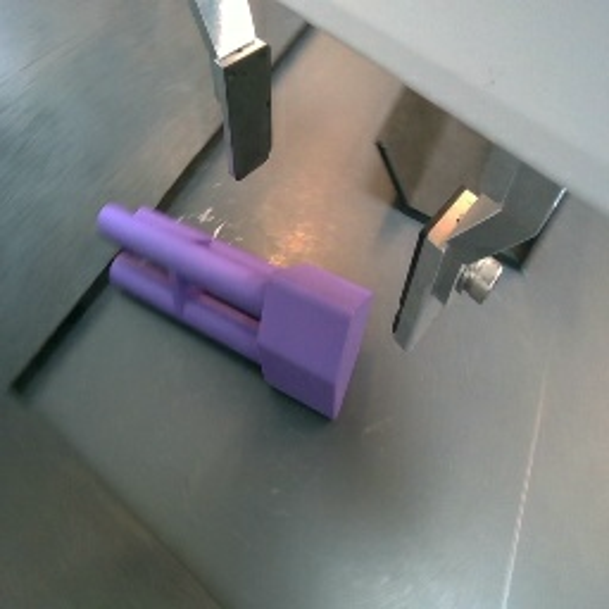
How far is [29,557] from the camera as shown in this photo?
0.448 feet

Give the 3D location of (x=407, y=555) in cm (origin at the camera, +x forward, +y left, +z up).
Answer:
(16.9, -5.1, -8.5)

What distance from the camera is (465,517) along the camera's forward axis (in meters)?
0.17

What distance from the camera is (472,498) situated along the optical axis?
0.585 ft

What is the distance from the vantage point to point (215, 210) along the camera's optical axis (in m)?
0.26

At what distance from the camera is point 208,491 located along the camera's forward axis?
18.3 cm

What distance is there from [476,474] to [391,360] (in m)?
0.06

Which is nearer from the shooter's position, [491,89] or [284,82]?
[491,89]

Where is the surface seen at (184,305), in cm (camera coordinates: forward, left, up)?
(20.9, 6.3, 0.0)

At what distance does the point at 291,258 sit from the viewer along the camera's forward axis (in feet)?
0.80

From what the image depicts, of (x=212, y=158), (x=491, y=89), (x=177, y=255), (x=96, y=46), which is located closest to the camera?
(x=491, y=89)

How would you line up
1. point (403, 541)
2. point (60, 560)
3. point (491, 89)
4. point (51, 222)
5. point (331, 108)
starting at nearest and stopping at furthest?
1. point (491, 89)
2. point (60, 560)
3. point (403, 541)
4. point (51, 222)
5. point (331, 108)

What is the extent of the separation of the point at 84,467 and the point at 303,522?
0.11 meters

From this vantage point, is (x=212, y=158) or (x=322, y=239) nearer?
(x=322, y=239)

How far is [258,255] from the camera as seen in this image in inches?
9.62

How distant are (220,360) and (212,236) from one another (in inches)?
2.82

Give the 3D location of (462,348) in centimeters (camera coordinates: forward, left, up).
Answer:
(21.2, -9.4, -1.8)

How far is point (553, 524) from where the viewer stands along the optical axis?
0.17 metres

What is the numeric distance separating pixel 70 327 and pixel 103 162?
79 millimetres

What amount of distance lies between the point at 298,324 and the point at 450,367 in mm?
97

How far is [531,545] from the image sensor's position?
169 millimetres

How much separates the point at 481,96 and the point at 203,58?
0.26 metres

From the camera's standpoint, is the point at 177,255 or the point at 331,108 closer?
the point at 177,255
